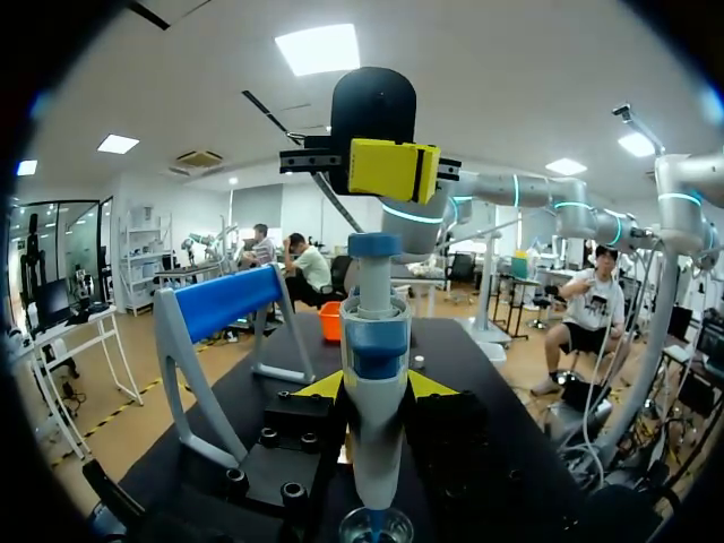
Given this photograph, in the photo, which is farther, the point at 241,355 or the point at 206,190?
the point at 206,190

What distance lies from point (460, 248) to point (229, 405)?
5567mm

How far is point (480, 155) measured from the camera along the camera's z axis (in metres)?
3.437

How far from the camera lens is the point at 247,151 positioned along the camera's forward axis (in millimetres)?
3127

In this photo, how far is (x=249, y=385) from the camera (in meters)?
0.468

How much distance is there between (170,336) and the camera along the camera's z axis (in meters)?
0.189

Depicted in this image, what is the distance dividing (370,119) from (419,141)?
12.316ft

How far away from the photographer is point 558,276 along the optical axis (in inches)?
105.75

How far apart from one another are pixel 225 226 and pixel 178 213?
2617 mm

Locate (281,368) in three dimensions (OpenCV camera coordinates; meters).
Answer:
(-0.237, 0.220, 0.560)

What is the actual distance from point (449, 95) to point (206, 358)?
3.595m

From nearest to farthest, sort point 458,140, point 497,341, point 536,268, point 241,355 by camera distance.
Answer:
point 241,355 → point 497,341 → point 458,140 → point 536,268

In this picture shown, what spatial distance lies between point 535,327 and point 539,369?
1331 millimetres

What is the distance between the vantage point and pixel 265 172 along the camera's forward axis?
4300 mm

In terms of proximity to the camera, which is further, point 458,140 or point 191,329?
point 458,140

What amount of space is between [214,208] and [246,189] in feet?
3.317

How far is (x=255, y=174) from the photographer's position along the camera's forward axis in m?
4.357

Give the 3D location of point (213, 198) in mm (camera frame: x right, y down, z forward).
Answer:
(-4190, -2210, 5002)

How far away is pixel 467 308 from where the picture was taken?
383.3 centimetres

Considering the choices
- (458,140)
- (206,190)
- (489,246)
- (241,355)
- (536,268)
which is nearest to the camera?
(241,355)

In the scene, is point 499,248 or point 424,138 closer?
point 424,138

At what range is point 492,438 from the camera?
32.1 centimetres

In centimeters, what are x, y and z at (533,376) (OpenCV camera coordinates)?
(142.8, 83.3, 167.6)
